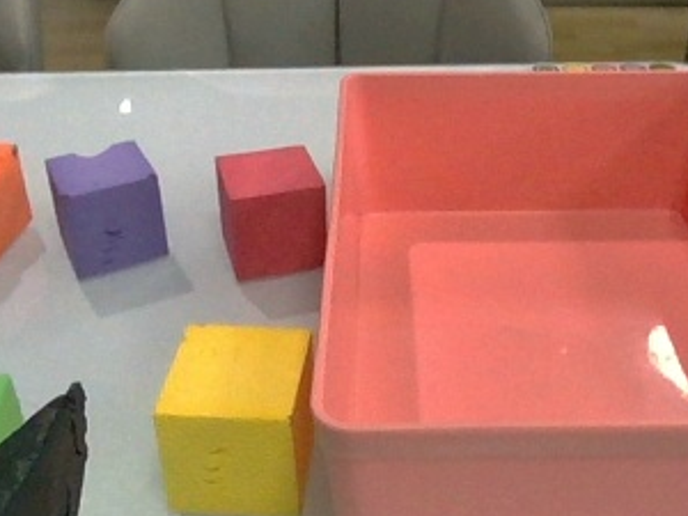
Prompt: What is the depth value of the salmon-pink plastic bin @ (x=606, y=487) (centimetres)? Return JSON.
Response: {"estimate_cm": 33.6}

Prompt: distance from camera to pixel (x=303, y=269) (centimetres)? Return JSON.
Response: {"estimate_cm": 58.2}

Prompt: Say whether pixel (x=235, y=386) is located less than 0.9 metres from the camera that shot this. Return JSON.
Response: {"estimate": true}

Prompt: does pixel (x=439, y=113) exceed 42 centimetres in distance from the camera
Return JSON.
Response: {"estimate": true}

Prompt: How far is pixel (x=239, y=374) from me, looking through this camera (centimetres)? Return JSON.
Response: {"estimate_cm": 40.7}

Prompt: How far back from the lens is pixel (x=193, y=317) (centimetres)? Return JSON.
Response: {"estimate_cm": 55.2}

